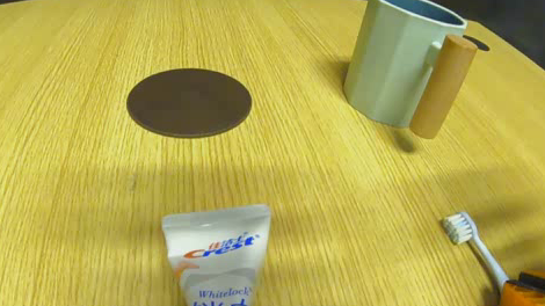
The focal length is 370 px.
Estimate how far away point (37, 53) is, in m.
0.33
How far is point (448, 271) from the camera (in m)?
0.18
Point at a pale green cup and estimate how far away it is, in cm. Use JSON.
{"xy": [409, 24], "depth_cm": 21.5}
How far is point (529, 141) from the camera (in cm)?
28.8
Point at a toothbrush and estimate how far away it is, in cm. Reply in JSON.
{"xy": [462, 231], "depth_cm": 19.6}
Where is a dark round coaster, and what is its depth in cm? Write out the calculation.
Location: (188, 103)
Endpoints: (126, 103), (251, 103)
Size in pixels = 251 - 126 = 125 px
Real size: about 9.5 cm
Depth = focal length * real size / size in pixels = 370 * 9.5 / 125 = 28.1 cm
